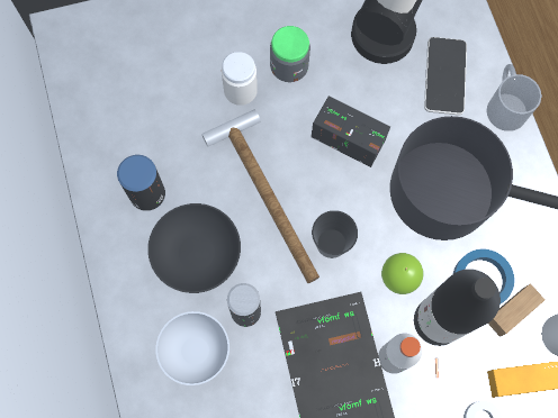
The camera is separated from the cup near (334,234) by 1.38 metres.
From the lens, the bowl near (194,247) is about 1.37 metres away.
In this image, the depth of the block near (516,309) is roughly 1.30 metres.
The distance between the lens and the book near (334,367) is 1.30 metres.
